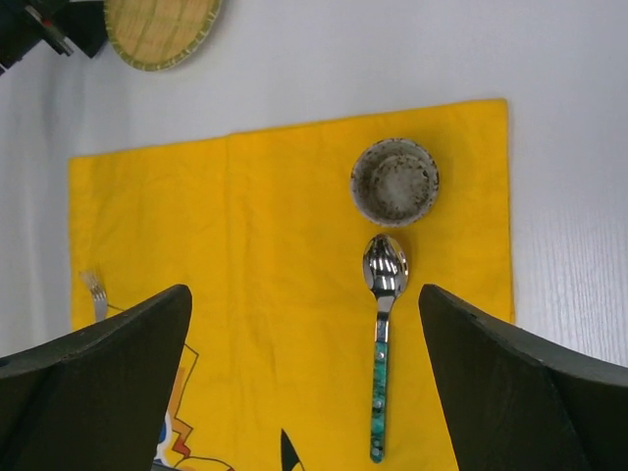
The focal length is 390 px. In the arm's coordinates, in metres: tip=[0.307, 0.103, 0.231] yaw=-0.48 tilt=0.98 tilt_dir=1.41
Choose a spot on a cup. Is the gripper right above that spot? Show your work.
Cup: at (394, 182)
Spot straight below the gripper: (403, 272)
Gap right in the image ≈ -0.008 m
Gap up in the image ≈ 0.079 m
Image right, in the arm's axes = (cos(yaw), sin(yaw)) = (cos(-0.48), sin(-0.48)) = (0.887, -0.462)
Image up, in the arm's axes = (-sin(yaw), cos(yaw)) = (0.462, 0.887)
Move = gap right × image right + gap up × image up = -0.008 × (0.887, -0.462) + 0.079 × (0.462, 0.887) = (0.029, 0.074) m
Goal = tip + move = (0.307, 0.103) + (0.029, 0.074) = (0.336, 0.177) m
Length of the move = √(0.029² + 0.074²) = 0.079 m
Lined up (within 0.02 m)? 0.079 ≥ 0.02, so no
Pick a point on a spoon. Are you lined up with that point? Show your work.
Spoon: at (383, 363)
Spot straight below the gripper: (403, 272)
Gap right in the image ≈ -0.020 m
Gap up in the image ≈ -0.083 m
Image right, in the arm's axes = (cos(yaw), sin(yaw)) = (cos(-0.48), sin(-0.48)) = (0.887, -0.462)
Image up, in the arm's axes = (-sin(yaw), cos(yaw)) = (0.462, 0.887)
Move = gap right × image right + gap up × image up = -0.020 × (0.887, -0.462) + (-0.083) × (0.462, 0.887) = (-0.056, -0.064) m
Goal = tip + move = (0.307, 0.103) + (-0.056, -0.064) = (0.251, 0.039) m
Length of the move = √((-0.056)² + (-0.064)²) = 0.085 m
Lined up (within 0.02 m)? 0.085 ≥ 0.02, so no
